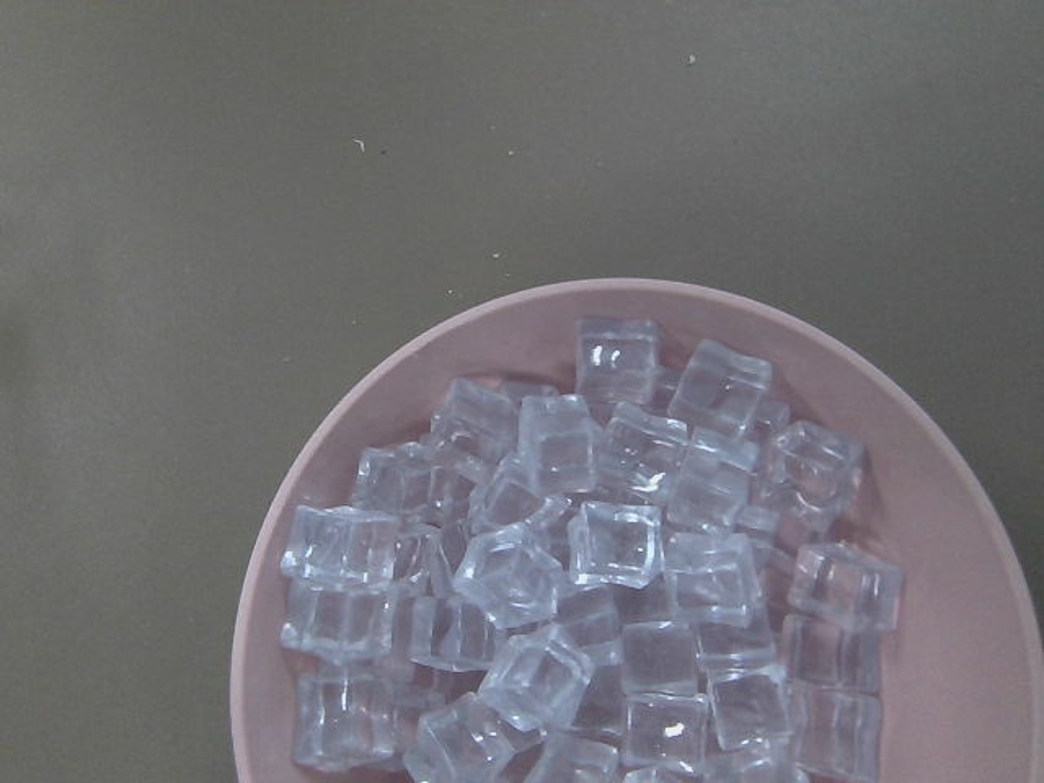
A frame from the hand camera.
<question>How far from the camera would you say the ice is? Use millimeters.</question>
<answer>Roughly 227 millimeters.</answer>
<question>Grasp planning: width of the ice? Use millimeters.</question>
<answer>Roughly 27 millimeters.</answer>
